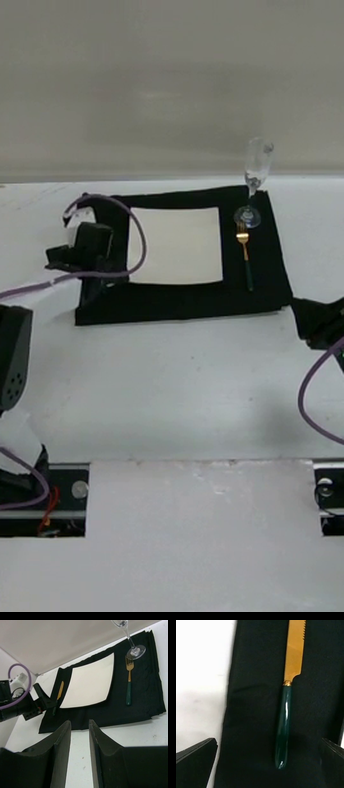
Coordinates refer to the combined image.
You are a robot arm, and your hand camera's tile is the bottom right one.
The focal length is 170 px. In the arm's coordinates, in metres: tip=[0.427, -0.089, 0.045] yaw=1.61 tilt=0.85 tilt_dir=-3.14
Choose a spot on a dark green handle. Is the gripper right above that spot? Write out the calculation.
Dark green handle: pixel (286, 703)
Where the gripper would land: (269, 738)
Gap right in the image ≈ 0.016 m
Gap up in the image ≈ 0.034 m
Image right, in the arm's axes = (cos(yaw), sin(yaw)) = (cos(1.61), sin(1.61)) = (-0.039, 0.999)
Image up, in the arm's axes = (-sin(yaw), cos(yaw)) = (-0.999, -0.039)
Move = gap right × image right + gap up × image up = 0.016 × (-0.039, 0.999) + 0.034 × (-0.999, -0.039) = (-0.035, 0.015) m
New position = tip + move = (0.427, -0.089) + (-0.035, 0.015) = (0.392, -0.074) m
Distance to move = √((-0.035)² + 0.015²) = 0.038 m
Lined up (within 0.02 m)? 0.038 ≥ 0.02, so no
